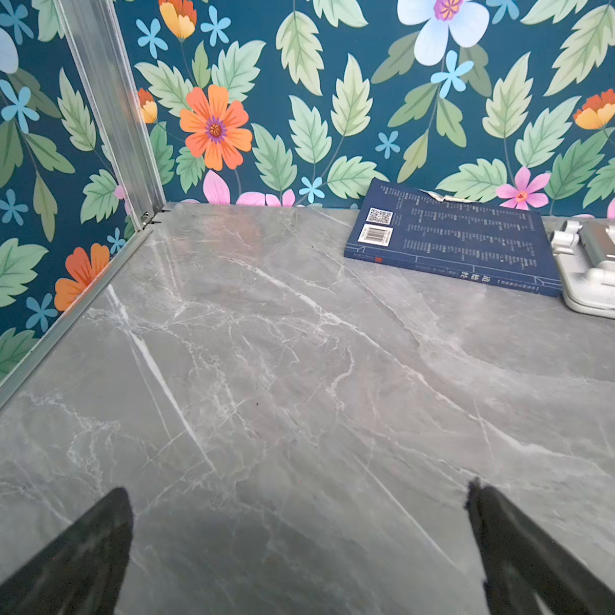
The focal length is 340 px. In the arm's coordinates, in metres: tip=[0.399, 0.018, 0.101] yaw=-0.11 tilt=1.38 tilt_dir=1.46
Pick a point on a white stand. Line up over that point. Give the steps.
White stand: pixel (610, 289)
Spot straight below the gripper: (306, 612)
Error right in the image ~ 0.239 m
Error up in the image ~ 0.175 m
Image right, in the arm's axes = (cos(yaw), sin(yaw)) = (cos(-0.11), sin(-0.11)) = (0.994, -0.110)
Image up, in the arm's axes = (-sin(yaw), cos(yaw)) = (0.110, 0.994)
Move = error right * image right + error up * image up = 0.239 * (0.994, -0.110) + 0.175 * (0.110, 0.994) = (0.257, 0.148) m
Goal = tip + move = (0.399, 0.018) + (0.257, 0.148) = (0.656, 0.166) m
Distance to move = sqrt(0.257**2 + 0.148**2) = 0.297 m
Lined up already (within 0.02 m)? 0.297 >= 0.02, so no
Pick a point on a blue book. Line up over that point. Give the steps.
Blue book: pixel (474, 242)
Spot straight below the gripper: (306, 612)
Error right in the image ~ 0.165 m
Error up in the image ~ 0.256 m
Image right, in the arm's axes = (cos(yaw), sin(yaw)) = (cos(-0.11), sin(-0.11)) = (0.994, -0.110)
Image up, in the arm's axes = (-sin(yaw), cos(yaw)) = (0.110, 0.994)
Move = error right * image right + error up * image up = 0.165 * (0.994, -0.110) + 0.256 * (0.110, 0.994) = (0.192, 0.236) m
Goal = tip + move = (0.399, 0.018) + (0.192, 0.236) = (0.591, 0.254) m
Distance to move = sqrt(0.192**2 + 0.236**2) = 0.304 m
Lined up already (within 0.02 m)? 0.304 >= 0.02, so no
